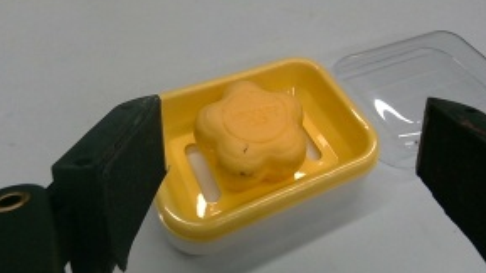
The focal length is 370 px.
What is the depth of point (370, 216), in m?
0.220
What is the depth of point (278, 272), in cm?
19.4
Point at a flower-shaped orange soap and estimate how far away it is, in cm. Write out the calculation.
Pixel: (253, 132)
Edge pixels: (197, 145), (302, 120)
Apparent size = √((302 - 197)² + (145 - 120)²) = 108 px
Actual size ≈ 6.1 cm
Distance from the camera = focal length · actual size / apparent size = 370 · 6.1 / 108 = 20.9 cm
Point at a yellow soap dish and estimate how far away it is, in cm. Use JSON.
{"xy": [345, 123], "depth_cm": 23.0}
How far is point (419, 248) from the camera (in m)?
0.209
